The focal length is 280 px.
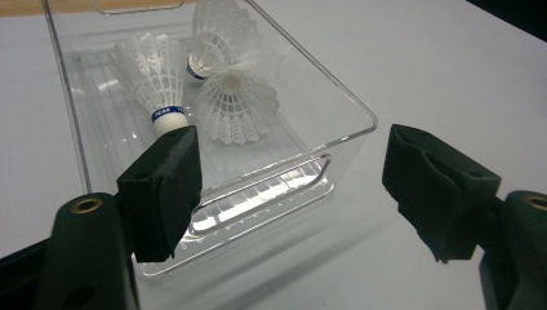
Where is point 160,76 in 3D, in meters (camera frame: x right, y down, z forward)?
(-0.087, -0.061, 0.216)

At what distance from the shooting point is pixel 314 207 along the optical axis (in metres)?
0.214

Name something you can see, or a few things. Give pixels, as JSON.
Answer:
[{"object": "blue band", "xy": [168, 110]}]

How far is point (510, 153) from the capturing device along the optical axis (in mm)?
293

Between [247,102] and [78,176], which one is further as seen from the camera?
[247,102]

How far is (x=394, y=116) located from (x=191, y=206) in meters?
0.267

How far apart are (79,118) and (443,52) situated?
18.85 inches

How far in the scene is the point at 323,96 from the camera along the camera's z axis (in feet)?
0.999

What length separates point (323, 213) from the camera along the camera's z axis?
0.697ft

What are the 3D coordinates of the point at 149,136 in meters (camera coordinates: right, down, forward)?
(-0.104, -0.016, 0.234)

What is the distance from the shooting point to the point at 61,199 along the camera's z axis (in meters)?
0.187

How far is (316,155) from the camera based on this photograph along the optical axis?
0.153 meters

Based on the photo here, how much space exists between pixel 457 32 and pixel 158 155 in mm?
572

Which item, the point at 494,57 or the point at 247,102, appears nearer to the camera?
the point at 247,102

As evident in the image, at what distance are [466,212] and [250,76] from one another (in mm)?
202

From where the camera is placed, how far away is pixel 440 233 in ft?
0.262

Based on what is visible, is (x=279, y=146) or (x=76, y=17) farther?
(x=76, y=17)

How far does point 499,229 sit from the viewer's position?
0.223ft
